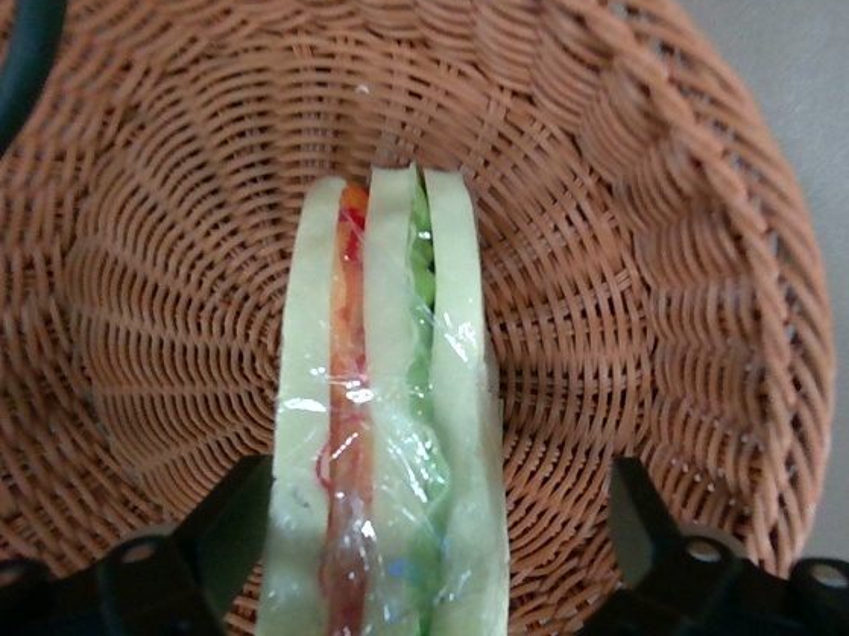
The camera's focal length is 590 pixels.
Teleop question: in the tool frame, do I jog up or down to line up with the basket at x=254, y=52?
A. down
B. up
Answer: B
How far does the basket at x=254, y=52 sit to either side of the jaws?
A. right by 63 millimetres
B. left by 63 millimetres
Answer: B
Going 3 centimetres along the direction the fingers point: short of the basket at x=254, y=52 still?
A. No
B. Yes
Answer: B
